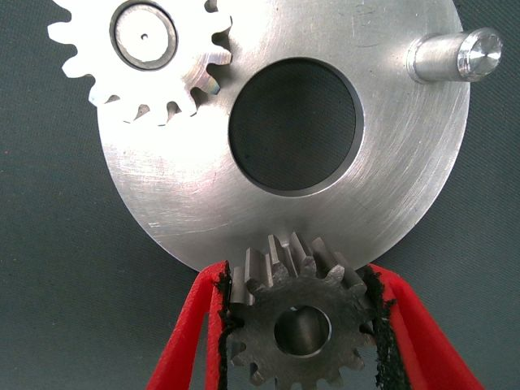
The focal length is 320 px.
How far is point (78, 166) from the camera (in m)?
0.12
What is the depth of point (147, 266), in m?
0.13
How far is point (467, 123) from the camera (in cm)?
13.4
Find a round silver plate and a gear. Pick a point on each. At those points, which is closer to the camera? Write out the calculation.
Round silver plate: at (181, 183), depth ≈ 11.7 cm
Gear: at (301, 302), depth ≈ 8.4 cm
Depths: 8.4 < 11.7
Answer: gear
